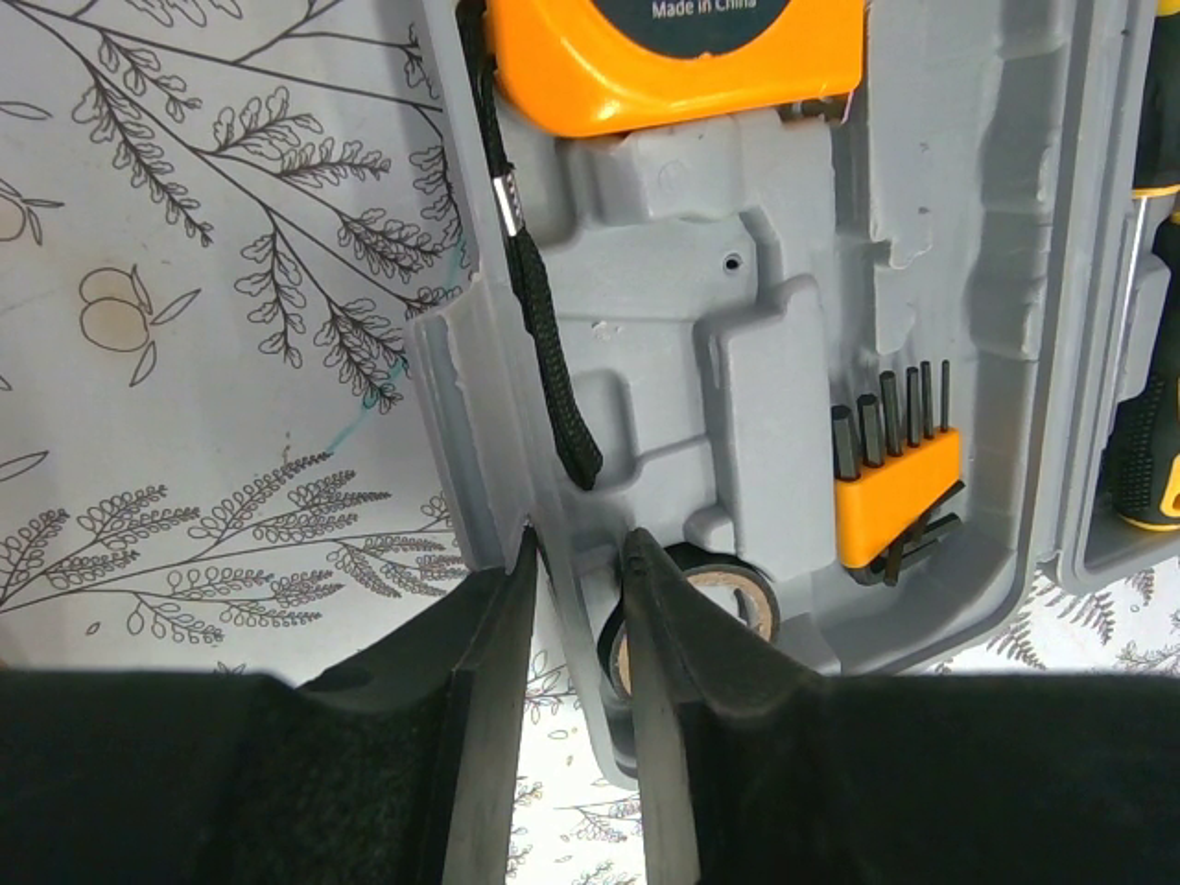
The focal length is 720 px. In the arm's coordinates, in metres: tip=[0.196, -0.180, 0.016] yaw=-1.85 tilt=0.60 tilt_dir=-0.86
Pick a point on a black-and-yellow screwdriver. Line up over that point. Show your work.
Black-and-yellow screwdriver: pixel (1145, 441)
Spot straight below the gripper: (575, 541)
Offset right in the image ~ 0.153 m
Offset up in the image ~ 0.007 m
Image right, in the arm's axes = (cos(yaw), sin(yaw)) = (cos(-1.85), sin(-1.85)) = (-0.276, -0.961)
Image up, in the arm's axes = (-sin(yaw), cos(yaw)) = (0.961, -0.276)
Move = offset right * image right + offset up * image up = 0.153 * (-0.276, -0.961) + 0.007 * (0.961, -0.276) = (-0.036, -0.149) m
Goal = tip + move = (0.196, -0.180) + (-0.036, -0.149) = (0.160, -0.329) m
Distance to move = sqrt((-0.036)**2 + (-0.149)**2) = 0.153 m
Lined up before the move (within 0.02 m)? 0.153 >= 0.02, so no
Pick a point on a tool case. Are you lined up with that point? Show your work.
Tool case: pixel (747, 262)
Spot straight below the gripper: (575, 541)
Offset right in the image ~ 0.033 m
Offset up in the image ~ 0.056 m
Image right, in the arm's axes = (cos(yaw), sin(yaw)) = (cos(-1.85), sin(-1.85)) = (-0.276, -0.961)
Image up, in the arm's axes = (-sin(yaw), cos(yaw)) = (0.961, -0.276)
Move = offset right * image right + offset up * image up = 0.033 * (-0.276, -0.961) + 0.056 * (0.961, -0.276) = (0.045, -0.047) m
Goal = tip + move = (0.196, -0.180) + (0.045, -0.047) = (0.241, -0.227) m
Distance to move = sqrt(0.045**2 + (-0.047)**2) = 0.065 m
Lined up (within 0.02 m)? 0.065 >= 0.02, so no
